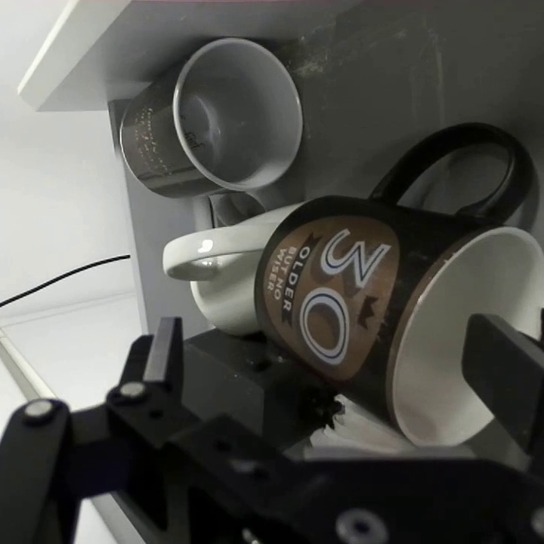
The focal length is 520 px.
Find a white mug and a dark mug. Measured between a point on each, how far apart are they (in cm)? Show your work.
White mug: at (212, 258), depth ≈ 30.3 cm
Dark mug: at (380, 273), depth ≈ 18.7 cm
Gap in the image plane ≈ 6.3 cm
Depth gap = 30.3 - 18.7 = 11.6 cm
Straight-line distance = sqrt(gap in the image plane^2 + depth gap^2) = sqrt(6.3^2 + 11.6^2) = 13.2 cm
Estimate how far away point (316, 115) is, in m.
0.31
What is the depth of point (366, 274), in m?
0.19
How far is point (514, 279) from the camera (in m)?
0.21
